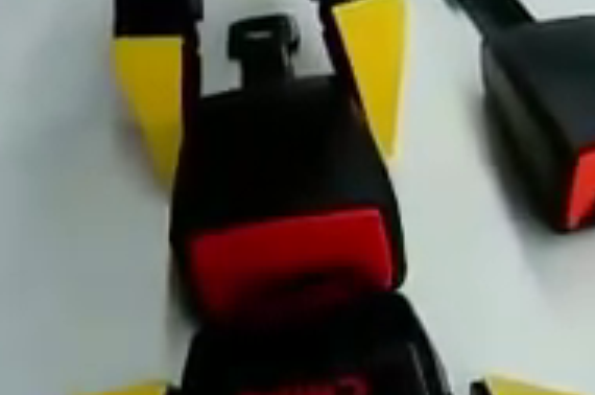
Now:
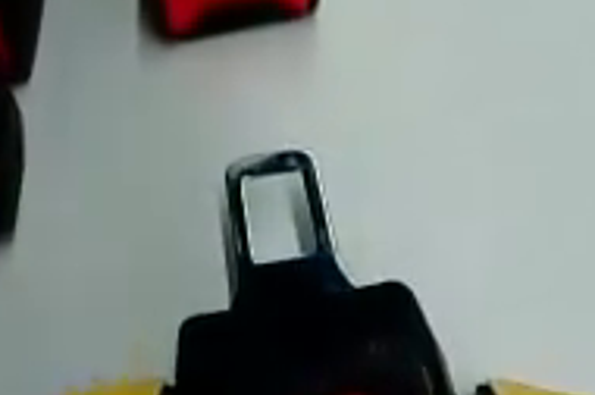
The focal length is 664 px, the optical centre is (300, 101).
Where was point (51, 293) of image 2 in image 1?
out of view
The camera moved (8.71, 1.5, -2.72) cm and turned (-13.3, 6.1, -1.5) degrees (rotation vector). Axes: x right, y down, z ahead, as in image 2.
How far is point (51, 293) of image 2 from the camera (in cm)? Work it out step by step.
Match in image 1: out of view, so can't triangulate
Depth by eye ≈ 14.5 cm
